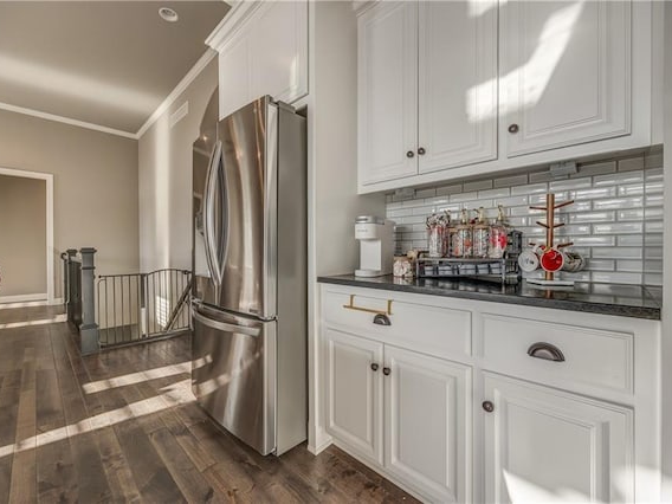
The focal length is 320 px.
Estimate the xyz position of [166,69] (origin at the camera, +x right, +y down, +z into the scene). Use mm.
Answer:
(-2121, -2278, 3977)

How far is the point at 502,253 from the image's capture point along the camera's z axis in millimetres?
1478

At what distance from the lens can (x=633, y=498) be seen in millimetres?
883

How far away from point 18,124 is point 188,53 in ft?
12.5

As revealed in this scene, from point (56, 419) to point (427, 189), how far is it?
8.80ft

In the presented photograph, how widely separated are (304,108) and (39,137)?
6105 millimetres

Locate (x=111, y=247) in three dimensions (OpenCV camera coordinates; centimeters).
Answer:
(-416, -8, 589)

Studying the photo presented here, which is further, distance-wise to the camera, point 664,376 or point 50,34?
point 50,34

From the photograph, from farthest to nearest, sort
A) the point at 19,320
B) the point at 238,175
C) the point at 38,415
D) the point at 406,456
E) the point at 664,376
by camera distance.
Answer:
the point at 19,320 > the point at 38,415 > the point at 238,175 > the point at 406,456 > the point at 664,376

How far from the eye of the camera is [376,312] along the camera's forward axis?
144 centimetres

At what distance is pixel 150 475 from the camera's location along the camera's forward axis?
1.50 meters

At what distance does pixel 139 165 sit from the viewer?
6.25 meters

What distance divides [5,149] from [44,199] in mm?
1864

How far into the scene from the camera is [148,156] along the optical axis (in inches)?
226

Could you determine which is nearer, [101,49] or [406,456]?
[406,456]

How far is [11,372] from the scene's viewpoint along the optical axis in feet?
8.68

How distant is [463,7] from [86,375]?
141 inches

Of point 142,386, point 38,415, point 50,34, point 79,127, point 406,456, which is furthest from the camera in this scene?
point 79,127

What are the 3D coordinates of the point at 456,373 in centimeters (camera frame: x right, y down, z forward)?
(44, 45, 120)

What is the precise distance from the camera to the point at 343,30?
6.00 feet

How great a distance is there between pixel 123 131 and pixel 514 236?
704cm

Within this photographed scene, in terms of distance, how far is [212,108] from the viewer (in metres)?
3.62

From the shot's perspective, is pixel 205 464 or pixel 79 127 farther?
pixel 79 127
